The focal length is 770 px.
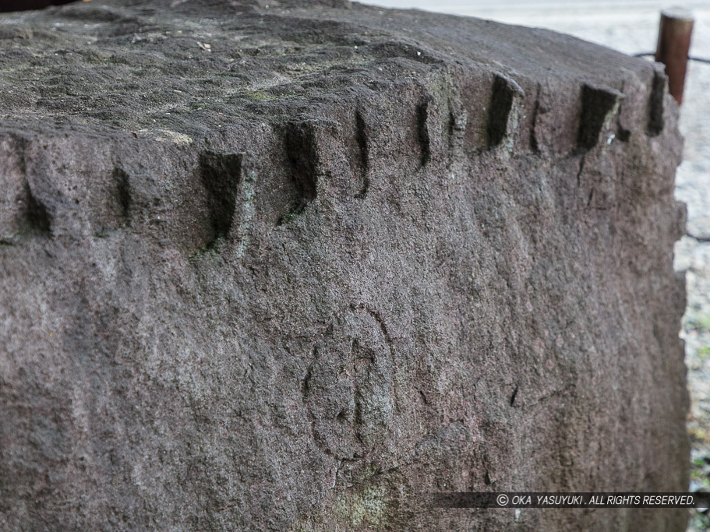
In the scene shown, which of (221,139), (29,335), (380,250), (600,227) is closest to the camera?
(29,335)

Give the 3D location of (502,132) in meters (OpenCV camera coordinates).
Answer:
(0.27, -0.24, 1.39)

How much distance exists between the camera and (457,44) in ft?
4.84

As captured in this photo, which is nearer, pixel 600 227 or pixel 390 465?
pixel 390 465

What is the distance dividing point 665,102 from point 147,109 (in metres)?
1.30

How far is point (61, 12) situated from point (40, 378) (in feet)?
3.78

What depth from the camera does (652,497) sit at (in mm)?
1803

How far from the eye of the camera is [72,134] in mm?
883

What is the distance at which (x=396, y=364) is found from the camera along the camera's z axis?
3.91 ft

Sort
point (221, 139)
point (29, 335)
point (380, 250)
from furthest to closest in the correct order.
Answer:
point (380, 250), point (221, 139), point (29, 335)

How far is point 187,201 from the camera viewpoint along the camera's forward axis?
0.99 m

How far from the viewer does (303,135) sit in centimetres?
106

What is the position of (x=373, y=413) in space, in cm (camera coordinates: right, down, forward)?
(3, 22, 116)

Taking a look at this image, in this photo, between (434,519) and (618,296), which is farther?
(618,296)

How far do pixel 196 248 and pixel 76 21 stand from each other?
896 millimetres

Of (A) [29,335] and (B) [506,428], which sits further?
(B) [506,428]

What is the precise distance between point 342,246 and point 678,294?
1143 millimetres

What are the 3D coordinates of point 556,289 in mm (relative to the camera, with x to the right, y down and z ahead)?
(394, 46, 1504)

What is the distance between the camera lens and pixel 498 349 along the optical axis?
1371 mm

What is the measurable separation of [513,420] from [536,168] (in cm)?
48

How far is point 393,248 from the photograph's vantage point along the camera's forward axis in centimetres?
121

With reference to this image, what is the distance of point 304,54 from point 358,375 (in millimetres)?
559

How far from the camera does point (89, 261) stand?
891 millimetres
